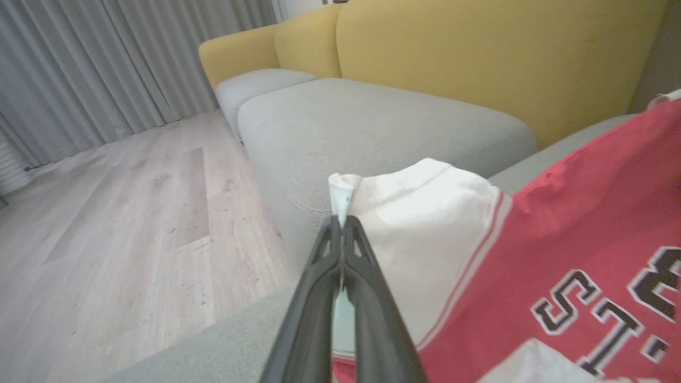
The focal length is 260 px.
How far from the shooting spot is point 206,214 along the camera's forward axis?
113.1cm

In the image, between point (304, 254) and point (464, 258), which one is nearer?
point (464, 258)

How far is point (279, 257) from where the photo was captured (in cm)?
83.6

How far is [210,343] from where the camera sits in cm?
23.8

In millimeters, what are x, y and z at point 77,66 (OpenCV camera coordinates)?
(-2514, -1306, 2339)

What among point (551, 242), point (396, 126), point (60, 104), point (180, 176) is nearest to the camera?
point (551, 242)

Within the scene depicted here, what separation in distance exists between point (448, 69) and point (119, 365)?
1194 millimetres

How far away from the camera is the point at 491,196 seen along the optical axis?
0.522ft

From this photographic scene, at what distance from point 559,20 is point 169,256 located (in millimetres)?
1279

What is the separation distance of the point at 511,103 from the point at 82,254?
163.6 centimetres

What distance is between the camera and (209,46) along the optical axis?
2.16 metres

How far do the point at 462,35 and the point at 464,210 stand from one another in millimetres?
752

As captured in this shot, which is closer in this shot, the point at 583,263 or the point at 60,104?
the point at 583,263

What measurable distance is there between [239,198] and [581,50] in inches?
47.89

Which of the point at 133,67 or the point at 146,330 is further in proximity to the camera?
the point at 133,67

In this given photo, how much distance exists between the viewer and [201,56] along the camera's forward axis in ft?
7.21

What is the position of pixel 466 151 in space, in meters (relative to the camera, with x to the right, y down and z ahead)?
(0.239, -0.097, 0.488)

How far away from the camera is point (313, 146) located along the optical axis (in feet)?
1.90

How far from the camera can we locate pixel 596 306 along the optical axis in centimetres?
16.9

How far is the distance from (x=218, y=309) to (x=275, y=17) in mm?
3291

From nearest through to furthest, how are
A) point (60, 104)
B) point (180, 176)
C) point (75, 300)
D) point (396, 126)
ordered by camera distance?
point (396, 126), point (75, 300), point (180, 176), point (60, 104)

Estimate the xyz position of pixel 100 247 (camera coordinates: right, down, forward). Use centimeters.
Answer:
(-101.9, 19.0, 106.9)

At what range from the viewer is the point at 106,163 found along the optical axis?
2.07 m
